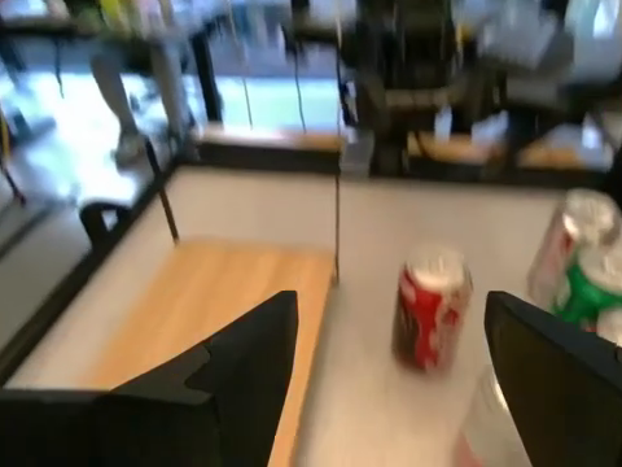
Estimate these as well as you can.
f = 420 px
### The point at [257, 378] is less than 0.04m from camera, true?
no

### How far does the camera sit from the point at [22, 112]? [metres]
Looks like 3.299m.

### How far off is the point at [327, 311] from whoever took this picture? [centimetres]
The depth is 48.4cm.

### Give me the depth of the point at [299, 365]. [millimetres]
The depth is 378mm.

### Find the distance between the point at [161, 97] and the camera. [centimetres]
The camera is 261.8cm from the point at [161, 97].

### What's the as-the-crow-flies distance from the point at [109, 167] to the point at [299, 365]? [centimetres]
It comes to 260.1cm.

